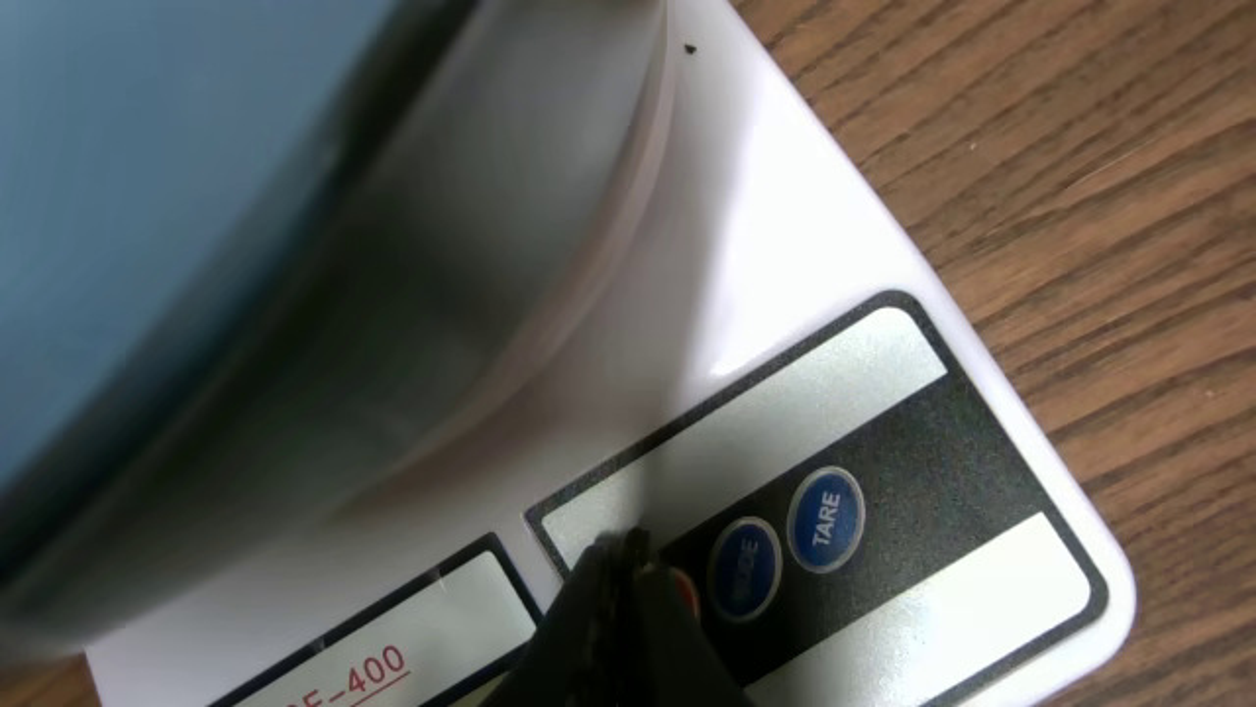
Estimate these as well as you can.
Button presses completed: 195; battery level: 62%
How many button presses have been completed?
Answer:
195 button presses have been completed.
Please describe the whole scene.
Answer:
A white kitchen-style scale sits on a brown wood-grain surface, with a rounded, bluish-topped platform or bowl at the upper left. Its control panel has round buttons on a dark strip, and a dark gripper tip covers part of the panel. Part of a label with red printing shows near the bottom.
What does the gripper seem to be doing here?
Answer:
It seems to be pressing or reaching for a button on the control panel.
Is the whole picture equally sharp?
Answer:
No, the rounded object at the upper left is blurry, while the lettering on the panel is fairly clear.
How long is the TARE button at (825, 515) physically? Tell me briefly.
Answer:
Probably 15 mm.
